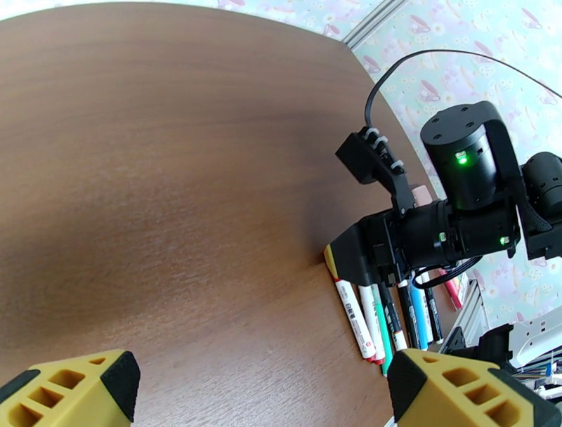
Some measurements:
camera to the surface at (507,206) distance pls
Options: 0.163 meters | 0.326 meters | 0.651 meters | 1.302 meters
0.163 meters
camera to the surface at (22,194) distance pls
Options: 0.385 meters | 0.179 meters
0.179 meters
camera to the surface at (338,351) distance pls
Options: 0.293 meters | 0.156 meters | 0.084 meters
0.293 meters
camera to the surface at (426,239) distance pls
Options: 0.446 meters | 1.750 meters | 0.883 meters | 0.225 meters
0.225 meters
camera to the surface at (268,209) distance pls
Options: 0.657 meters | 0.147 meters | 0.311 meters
0.311 meters
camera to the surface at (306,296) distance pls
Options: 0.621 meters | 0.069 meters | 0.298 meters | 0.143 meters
0.298 meters
